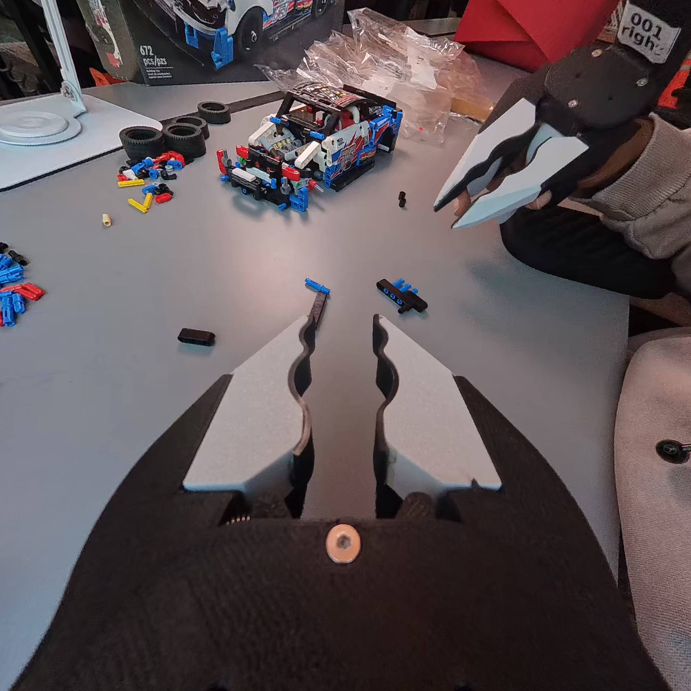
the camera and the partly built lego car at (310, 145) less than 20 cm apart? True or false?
False
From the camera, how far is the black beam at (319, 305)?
Roughly 23.4 cm
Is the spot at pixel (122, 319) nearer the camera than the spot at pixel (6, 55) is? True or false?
True
